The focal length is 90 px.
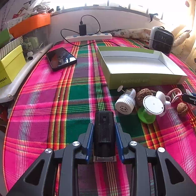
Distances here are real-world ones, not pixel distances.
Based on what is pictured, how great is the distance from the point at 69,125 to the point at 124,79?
0.120 meters

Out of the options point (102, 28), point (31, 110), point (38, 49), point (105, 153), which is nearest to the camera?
point (105, 153)

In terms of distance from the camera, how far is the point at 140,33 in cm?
43.7

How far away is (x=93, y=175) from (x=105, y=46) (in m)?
0.409

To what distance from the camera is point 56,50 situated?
304mm

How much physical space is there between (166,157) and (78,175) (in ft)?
0.329

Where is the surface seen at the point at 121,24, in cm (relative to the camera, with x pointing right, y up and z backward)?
(14.4, 48.9, -45.5)

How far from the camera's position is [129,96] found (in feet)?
0.430

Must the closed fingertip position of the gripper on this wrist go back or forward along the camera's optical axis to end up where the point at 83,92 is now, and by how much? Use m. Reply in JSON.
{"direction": "forward", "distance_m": 0.044}

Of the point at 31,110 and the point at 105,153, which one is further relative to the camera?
the point at 31,110

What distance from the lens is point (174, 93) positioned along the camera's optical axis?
0.154m

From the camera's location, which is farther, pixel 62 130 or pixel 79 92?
pixel 79 92

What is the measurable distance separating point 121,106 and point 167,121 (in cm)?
9.2

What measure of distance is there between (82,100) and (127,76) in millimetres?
88

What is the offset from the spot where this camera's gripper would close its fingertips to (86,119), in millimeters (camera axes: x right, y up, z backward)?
(-26, 9, -9)

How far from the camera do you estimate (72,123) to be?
0.133m

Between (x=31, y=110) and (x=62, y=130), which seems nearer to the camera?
(x=62, y=130)

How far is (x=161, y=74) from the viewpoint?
0.160 meters

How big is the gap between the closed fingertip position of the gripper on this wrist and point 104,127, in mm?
20

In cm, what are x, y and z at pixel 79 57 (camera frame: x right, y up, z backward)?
(-6.0, 12.7, -27.0)

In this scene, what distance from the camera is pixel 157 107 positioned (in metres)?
0.109

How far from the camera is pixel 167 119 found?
5.11 inches

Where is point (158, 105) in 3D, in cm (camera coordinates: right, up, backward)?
(8.6, -0.9, -11.2)

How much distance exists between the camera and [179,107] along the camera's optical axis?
0.124 m

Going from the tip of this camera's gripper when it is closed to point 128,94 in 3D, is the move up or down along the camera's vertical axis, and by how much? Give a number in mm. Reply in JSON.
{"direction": "up", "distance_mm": 47}

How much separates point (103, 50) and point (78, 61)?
0.082m

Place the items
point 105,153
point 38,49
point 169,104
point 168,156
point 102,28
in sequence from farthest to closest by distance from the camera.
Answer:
point 102,28 → point 38,49 → point 169,104 → point 105,153 → point 168,156
